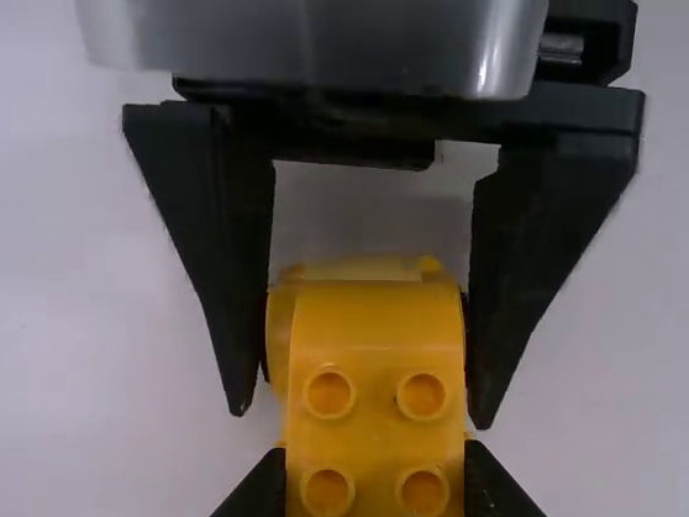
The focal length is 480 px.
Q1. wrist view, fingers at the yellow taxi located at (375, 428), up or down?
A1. up

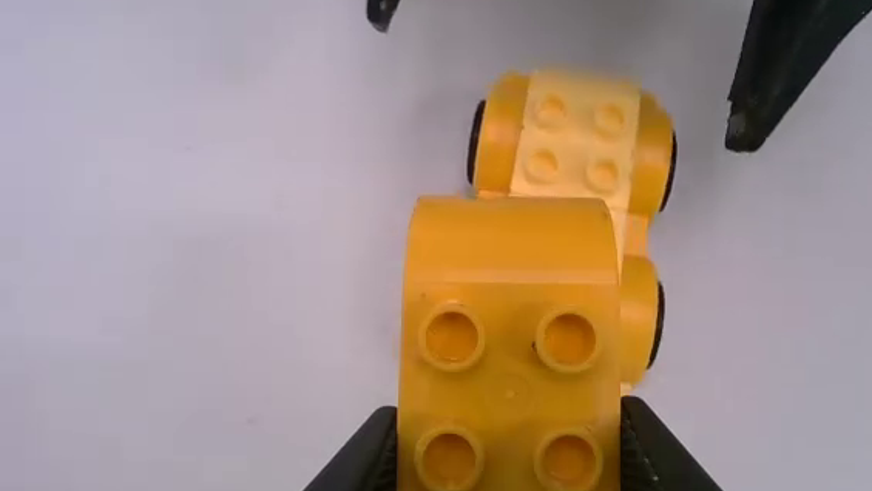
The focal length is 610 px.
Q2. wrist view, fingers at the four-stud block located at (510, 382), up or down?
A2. up

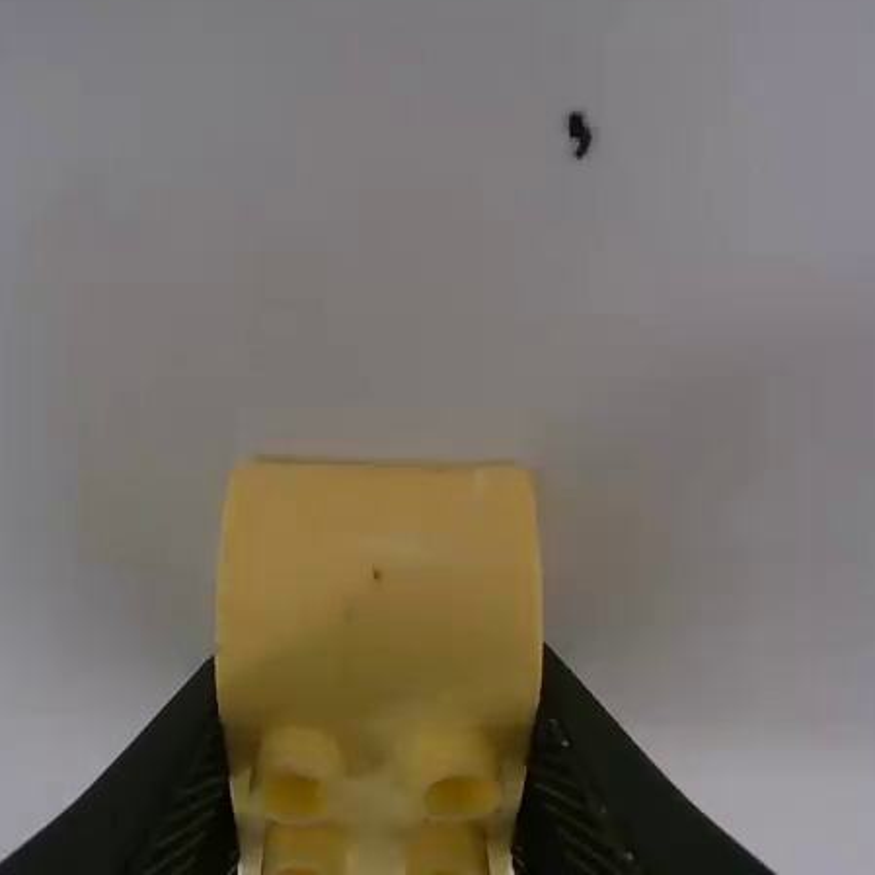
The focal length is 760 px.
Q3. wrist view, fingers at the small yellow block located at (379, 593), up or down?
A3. up

